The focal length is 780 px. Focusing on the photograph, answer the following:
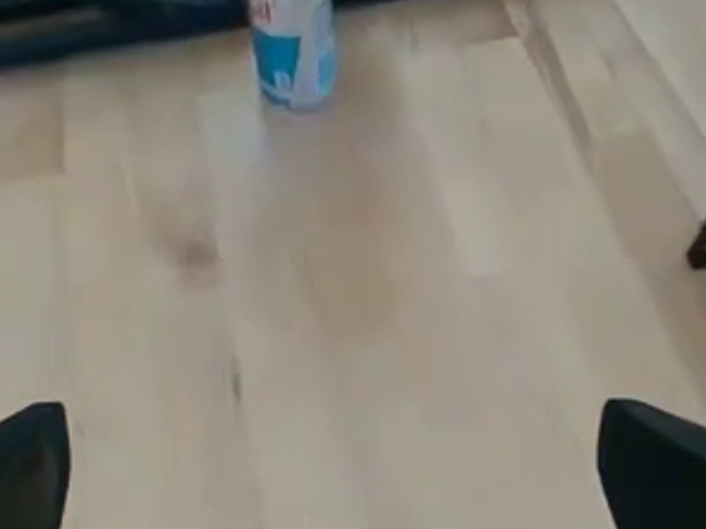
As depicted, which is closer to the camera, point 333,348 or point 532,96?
point 333,348

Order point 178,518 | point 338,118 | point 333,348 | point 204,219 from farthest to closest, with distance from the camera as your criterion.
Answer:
1. point 338,118
2. point 204,219
3. point 333,348
4. point 178,518

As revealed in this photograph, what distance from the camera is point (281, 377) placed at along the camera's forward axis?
0.433 m

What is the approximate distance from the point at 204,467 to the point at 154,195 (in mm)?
193

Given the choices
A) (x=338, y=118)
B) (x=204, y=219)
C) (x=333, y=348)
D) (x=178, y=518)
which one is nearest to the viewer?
(x=178, y=518)

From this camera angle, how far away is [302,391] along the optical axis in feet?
1.406

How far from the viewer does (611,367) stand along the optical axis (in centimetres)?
43.7

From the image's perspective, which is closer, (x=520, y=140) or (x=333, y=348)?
(x=333, y=348)

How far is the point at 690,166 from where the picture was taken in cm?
51.6

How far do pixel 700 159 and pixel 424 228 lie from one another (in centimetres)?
18.1

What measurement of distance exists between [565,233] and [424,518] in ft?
0.647

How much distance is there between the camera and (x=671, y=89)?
0.553 metres

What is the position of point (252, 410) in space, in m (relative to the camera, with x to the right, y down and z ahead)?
(-0.056, 0.080, 0.422)

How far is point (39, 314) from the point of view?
45.5 centimetres

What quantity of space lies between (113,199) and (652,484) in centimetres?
45.8

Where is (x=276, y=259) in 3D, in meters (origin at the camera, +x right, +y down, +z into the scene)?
(-0.048, -0.003, 0.478)

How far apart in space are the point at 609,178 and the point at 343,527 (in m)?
0.277

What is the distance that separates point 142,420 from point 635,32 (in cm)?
43.6

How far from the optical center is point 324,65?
1.734ft

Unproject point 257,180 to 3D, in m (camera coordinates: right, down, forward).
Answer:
(-0.064, -0.055, 0.513)

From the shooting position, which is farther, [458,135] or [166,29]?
[166,29]

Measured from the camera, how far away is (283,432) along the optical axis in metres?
0.415

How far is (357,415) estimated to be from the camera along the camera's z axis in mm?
421
